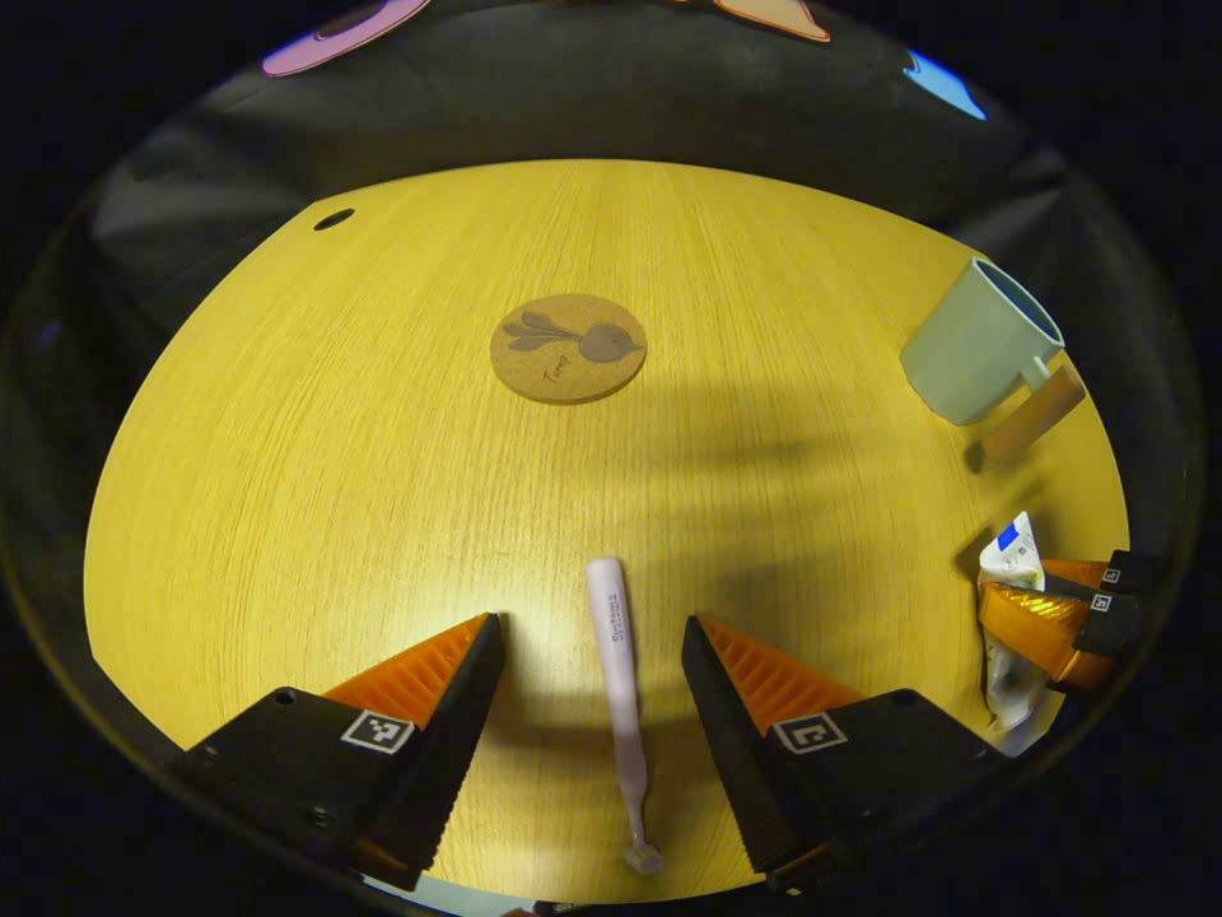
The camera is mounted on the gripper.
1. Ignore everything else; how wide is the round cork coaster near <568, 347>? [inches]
around 3.4 in
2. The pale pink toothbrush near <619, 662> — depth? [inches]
around 5.4 in
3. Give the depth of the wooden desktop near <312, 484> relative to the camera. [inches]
around 7.1 in
